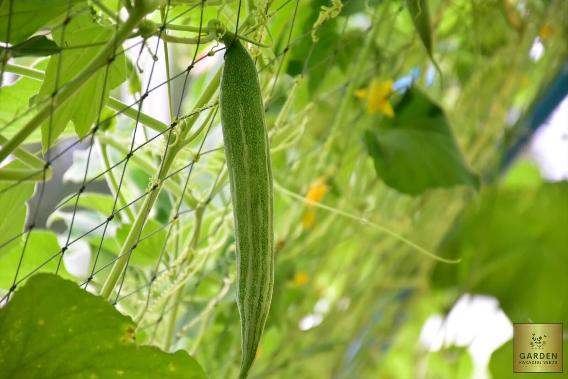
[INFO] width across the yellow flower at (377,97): 46 millimetres.
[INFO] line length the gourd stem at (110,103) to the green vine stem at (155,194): 88 millimetres.
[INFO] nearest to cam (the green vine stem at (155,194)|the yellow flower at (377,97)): The green vine stem.
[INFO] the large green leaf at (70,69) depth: 569 millimetres.
